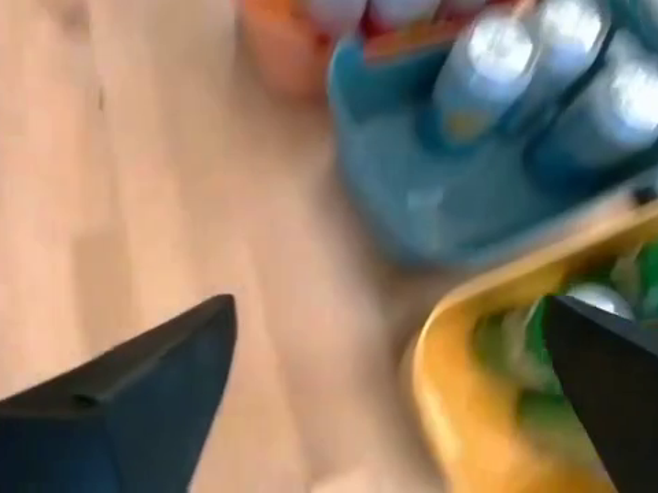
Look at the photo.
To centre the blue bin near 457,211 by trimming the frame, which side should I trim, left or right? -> left
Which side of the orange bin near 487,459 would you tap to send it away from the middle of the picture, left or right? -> left
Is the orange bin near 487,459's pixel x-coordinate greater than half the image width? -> yes
